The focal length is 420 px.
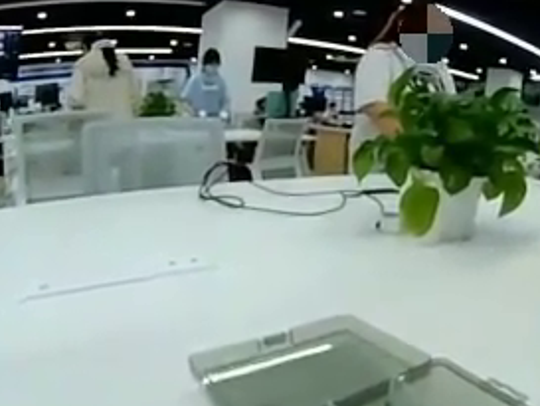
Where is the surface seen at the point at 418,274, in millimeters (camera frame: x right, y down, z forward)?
(211, 102, 565)

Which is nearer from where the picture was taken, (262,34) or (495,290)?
(495,290)

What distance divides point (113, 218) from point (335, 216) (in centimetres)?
47.9

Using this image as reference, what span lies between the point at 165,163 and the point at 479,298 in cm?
95.4

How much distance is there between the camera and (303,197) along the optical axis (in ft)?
3.501

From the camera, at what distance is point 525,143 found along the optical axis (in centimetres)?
62.4

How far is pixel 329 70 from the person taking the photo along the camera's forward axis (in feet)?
19.525

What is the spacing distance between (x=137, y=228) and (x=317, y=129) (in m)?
3.890

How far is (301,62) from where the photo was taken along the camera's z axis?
13.449 ft

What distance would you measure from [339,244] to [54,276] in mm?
466

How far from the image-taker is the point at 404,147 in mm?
707

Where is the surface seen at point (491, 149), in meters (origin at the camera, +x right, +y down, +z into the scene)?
(0.367, -0.098, 0.630)

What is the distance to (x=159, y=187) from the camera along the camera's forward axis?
3.901ft

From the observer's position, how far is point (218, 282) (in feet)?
1.787

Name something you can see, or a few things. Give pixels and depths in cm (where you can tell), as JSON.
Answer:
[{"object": "black cable", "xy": [208, 191]}, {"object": "potted plant", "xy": [446, 153], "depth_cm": 66.9}]

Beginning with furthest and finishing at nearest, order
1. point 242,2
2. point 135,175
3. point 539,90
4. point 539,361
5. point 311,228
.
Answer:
point 242,2 → point 539,90 → point 135,175 → point 311,228 → point 539,361

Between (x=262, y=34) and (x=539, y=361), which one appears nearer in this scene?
(x=539, y=361)

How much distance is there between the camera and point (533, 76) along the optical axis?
4.642 m
